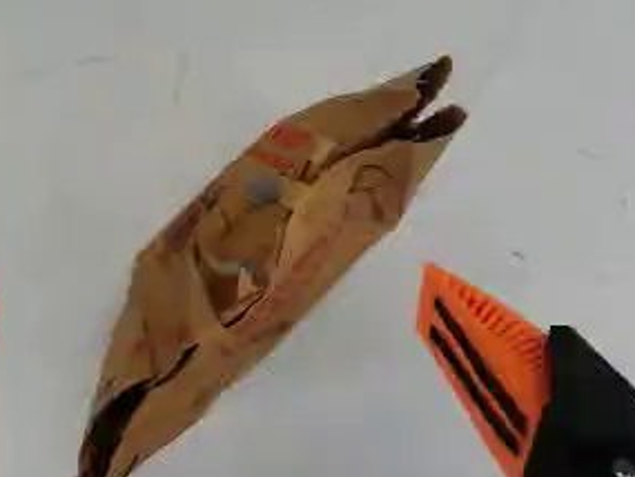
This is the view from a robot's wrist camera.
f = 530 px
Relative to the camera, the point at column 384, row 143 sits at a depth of 37.2 cm.
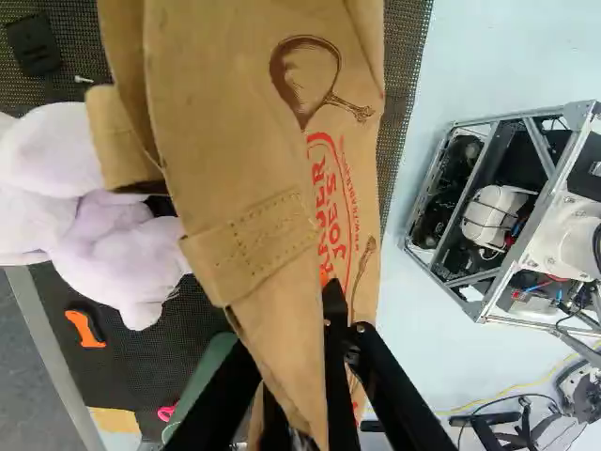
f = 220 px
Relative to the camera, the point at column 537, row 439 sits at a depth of 161.0 cm.
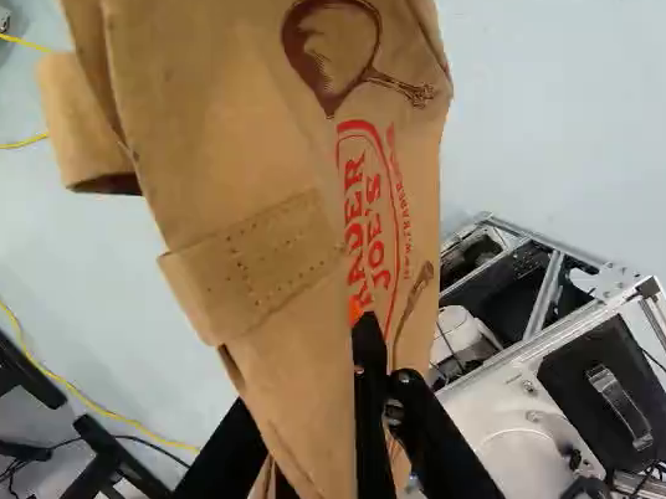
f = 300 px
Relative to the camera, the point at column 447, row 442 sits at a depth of 9.8 cm.
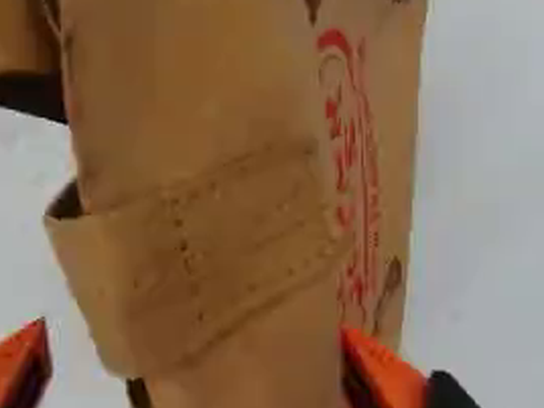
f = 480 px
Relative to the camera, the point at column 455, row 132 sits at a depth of 34.9 cm.
